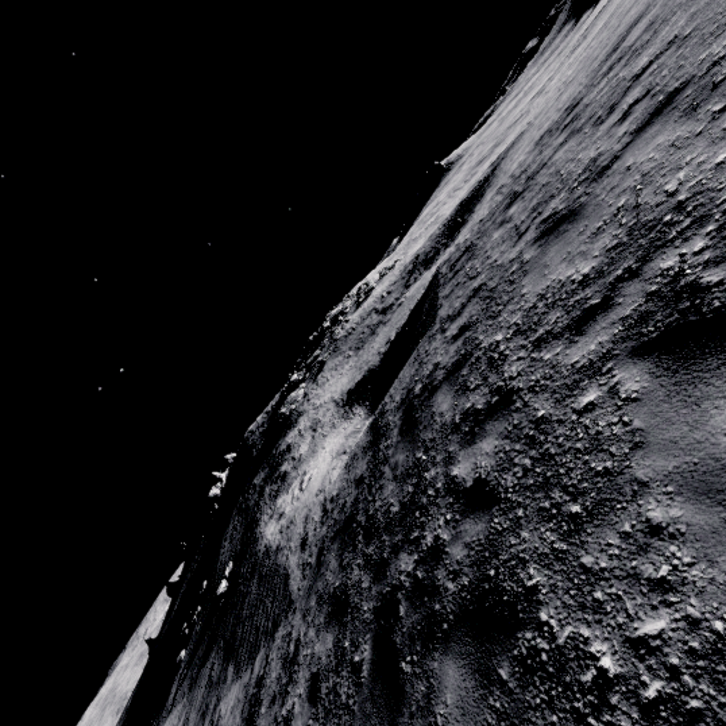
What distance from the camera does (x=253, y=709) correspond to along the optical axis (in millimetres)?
8644

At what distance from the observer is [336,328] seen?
38395mm

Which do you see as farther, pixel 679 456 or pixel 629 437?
pixel 629 437

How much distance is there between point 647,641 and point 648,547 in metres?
0.44

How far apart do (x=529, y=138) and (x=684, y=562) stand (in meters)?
17.3

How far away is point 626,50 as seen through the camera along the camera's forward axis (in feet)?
27.0

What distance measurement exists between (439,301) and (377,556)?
7.02 metres

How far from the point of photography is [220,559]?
29.4 m

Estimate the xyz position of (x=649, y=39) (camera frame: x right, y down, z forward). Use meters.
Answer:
(4.85, -5.45, 7.02)

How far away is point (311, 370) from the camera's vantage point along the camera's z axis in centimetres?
3748

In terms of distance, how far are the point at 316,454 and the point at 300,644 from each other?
1316 centimetres

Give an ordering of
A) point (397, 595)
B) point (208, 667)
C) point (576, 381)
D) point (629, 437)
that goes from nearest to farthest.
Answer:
1. point (629, 437)
2. point (576, 381)
3. point (397, 595)
4. point (208, 667)

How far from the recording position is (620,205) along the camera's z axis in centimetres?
454

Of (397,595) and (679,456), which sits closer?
(679,456)

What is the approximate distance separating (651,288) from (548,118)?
1337 cm

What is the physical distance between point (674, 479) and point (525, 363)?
2465 millimetres

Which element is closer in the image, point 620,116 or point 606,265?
point 606,265

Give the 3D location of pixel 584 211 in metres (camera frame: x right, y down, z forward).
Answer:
(2.86, -1.95, 5.40)

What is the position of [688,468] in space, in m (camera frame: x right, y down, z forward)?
(1.69, 0.55, 2.15)

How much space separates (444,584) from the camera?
13.0 ft

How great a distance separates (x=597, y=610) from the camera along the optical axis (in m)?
2.29

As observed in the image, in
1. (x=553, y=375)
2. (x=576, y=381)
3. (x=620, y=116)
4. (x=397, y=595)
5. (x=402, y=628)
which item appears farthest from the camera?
(x=620, y=116)

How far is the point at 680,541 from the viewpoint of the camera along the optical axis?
6.63 feet
